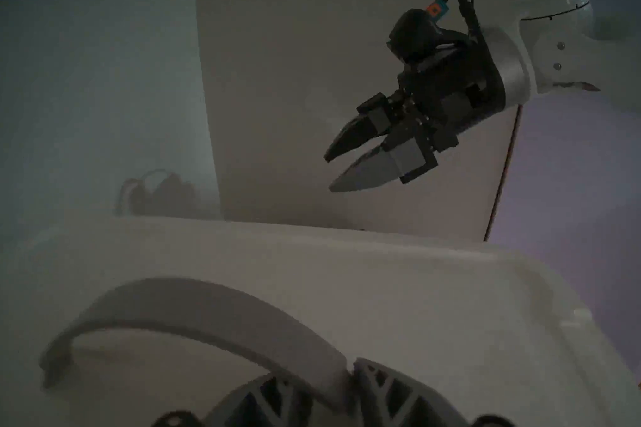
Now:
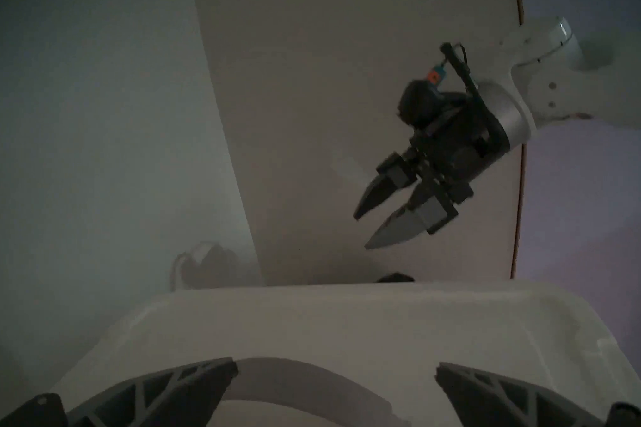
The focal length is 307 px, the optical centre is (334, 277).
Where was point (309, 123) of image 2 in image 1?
[291, 51]
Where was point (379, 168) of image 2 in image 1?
[360, 108]
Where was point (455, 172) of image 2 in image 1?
[442, 116]
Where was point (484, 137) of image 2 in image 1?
[480, 85]
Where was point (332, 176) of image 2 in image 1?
[310, 115]
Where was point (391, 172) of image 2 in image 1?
[372, 113]
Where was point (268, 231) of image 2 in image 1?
[234, 169]
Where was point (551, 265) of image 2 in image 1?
[525, 244]
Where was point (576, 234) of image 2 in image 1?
[555, 216]
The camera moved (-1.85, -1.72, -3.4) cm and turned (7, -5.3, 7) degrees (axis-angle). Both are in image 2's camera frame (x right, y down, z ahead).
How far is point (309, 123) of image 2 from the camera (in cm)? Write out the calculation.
Same point in image 1: (291, 51)
Lens distortion: too large to triangulate
Depth: about 52.0 cm
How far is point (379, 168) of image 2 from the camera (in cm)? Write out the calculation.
Same point in image 1: (360, 108)
Lens distortion: too large to triangulate
Depth: about 37.3 cm
